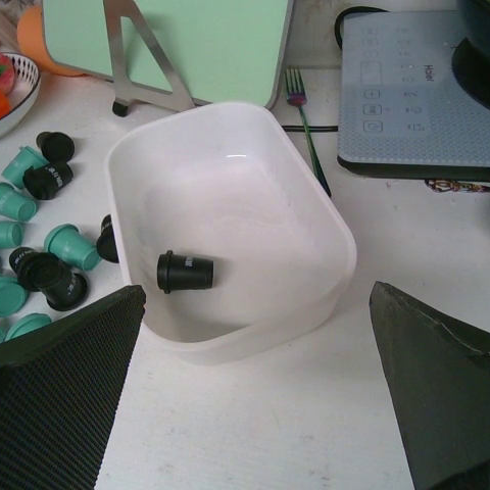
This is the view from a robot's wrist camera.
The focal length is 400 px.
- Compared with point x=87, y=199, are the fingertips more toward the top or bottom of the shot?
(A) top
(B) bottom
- B
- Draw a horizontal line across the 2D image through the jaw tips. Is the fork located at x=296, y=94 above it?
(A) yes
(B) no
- A
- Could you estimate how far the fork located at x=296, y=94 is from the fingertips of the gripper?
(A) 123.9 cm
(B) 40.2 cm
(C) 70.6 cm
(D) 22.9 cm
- B
